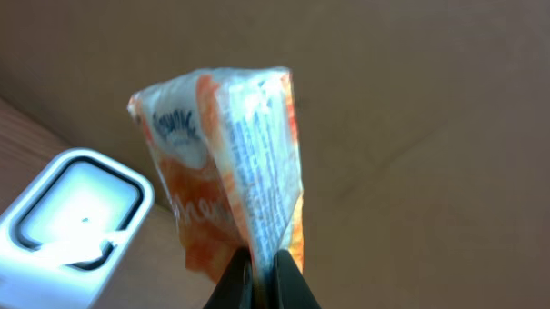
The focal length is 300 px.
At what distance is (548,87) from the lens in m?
0.215

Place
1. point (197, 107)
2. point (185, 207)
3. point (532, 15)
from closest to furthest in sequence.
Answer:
point (197, 107) → point (185, 207) → point (532, 15)

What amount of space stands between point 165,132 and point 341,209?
270 millimetres

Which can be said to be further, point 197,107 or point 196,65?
point 196,65

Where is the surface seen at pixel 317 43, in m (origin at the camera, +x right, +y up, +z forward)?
(0.035, 0.090, 0.239)

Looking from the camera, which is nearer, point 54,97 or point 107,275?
point 107,275

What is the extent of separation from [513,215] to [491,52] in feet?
0.528

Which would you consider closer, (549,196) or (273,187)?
(273,187)

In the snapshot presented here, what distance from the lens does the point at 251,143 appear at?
0.254 feet

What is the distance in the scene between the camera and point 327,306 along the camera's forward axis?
0.428m

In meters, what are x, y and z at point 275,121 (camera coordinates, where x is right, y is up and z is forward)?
(0.000, 0.010, 0.086)

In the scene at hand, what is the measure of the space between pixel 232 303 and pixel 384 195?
0.268 m

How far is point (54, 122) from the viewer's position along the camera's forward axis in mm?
352

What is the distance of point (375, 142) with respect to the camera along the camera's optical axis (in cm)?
27.2

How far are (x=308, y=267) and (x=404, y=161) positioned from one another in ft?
0.658

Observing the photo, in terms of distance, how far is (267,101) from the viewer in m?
0.082

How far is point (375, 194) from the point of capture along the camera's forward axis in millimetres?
303

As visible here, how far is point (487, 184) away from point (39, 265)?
1.225 ft

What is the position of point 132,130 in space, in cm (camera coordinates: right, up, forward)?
(-16.8, 2.8, 34.3)

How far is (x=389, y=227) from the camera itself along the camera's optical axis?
1.054 feet

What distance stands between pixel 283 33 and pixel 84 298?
269 millimetres

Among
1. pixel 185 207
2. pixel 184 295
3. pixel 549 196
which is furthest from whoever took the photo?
pixel 184 295

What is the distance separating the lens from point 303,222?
1.143ft
